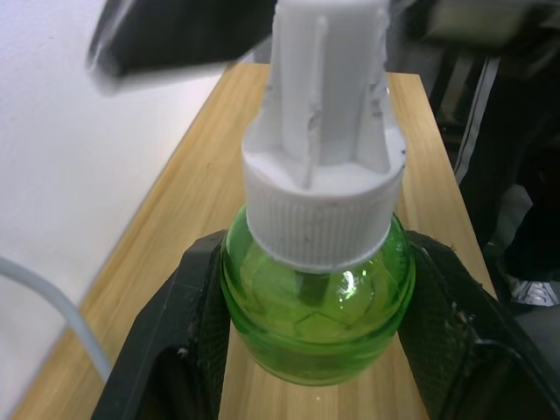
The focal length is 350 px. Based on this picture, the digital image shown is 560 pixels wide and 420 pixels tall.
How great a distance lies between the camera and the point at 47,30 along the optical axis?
0.644 feet

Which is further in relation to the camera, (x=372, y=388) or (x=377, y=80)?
(x=372, y=388)

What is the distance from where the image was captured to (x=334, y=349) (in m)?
0.067

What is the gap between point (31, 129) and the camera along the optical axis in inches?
7.45

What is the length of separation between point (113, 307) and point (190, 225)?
0.275 feet

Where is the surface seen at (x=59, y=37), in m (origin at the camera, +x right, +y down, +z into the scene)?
(-0.131, -0.101, 0.205)

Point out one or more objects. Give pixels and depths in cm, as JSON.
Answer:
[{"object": "green bottle", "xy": [317, 305], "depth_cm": 6.5}]

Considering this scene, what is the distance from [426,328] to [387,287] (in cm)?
1.2

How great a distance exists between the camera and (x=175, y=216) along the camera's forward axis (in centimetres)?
29.0

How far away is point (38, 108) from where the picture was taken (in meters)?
0.194

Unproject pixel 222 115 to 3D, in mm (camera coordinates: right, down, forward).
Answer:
(-67, -110, 415)

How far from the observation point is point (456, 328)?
60mm

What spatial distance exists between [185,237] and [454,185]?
0.241m

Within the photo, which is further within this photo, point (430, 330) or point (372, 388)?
point (372, 388)

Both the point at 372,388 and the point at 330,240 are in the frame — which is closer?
the point at 330,240

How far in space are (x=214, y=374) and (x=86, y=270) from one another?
213 millimetres

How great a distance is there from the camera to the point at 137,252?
263mm

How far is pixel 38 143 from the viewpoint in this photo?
195 mm
